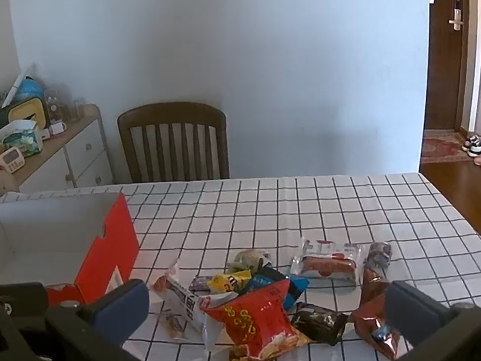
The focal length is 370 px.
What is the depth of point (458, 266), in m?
0.47
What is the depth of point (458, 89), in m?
2.72
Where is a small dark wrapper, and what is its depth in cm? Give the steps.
Location: (318, 320)
Edge pixels: (313, 342), (323, 307)
Span in pixels = √((323 - 313)² + (342 - 307)²) = 36 px
Physical span ≈ 4.0 cm
Distance from the camera = focal length × physical span / span in pixels = 370 × 4.0 / 36 = 41.1 cm
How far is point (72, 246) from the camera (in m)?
0.54
